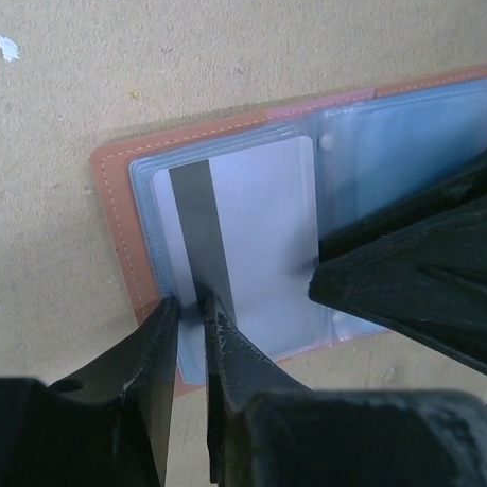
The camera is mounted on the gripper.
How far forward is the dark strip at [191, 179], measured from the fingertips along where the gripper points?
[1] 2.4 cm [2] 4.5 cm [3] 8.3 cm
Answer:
[1] 2.4 cm
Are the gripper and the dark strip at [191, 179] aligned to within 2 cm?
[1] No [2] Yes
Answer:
[1] No
